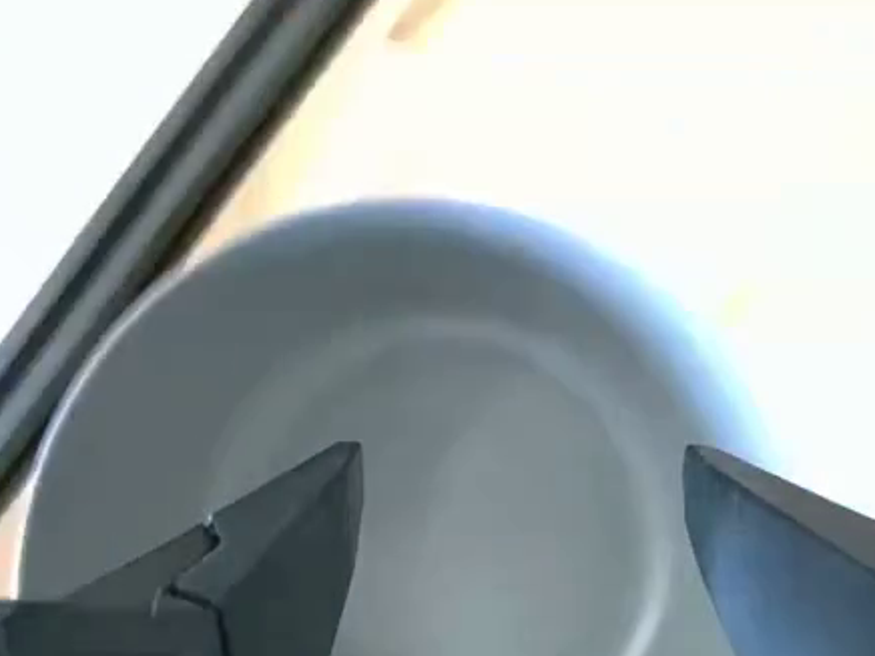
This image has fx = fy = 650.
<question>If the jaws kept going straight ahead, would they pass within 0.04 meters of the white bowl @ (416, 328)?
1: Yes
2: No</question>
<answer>1</answer>
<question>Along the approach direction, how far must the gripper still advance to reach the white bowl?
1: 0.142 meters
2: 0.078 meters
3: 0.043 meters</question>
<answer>2</answer>
